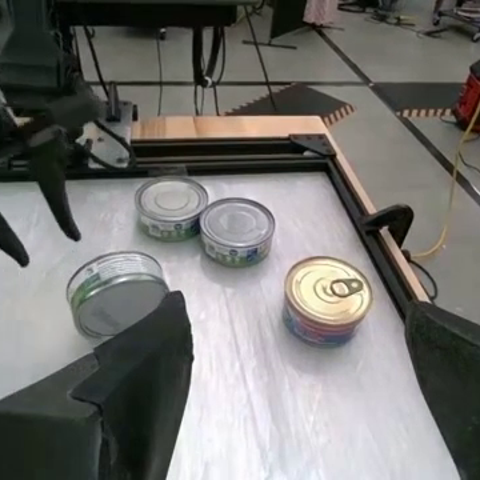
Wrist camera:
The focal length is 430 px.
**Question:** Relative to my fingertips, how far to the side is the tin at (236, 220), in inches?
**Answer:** Estimate: 1.7 inches to the left.

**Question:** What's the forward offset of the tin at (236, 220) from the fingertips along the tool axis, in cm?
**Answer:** Roughly 37.8 centimetres ahead of the tips.

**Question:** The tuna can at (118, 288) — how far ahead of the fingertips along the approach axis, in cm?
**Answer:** Looks like 22.0 centimetres.

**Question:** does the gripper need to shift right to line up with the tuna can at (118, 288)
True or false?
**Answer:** False.

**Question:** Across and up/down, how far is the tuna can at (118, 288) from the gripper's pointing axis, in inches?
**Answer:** Shift 5.2 inches to the left and 4.1 inches down.

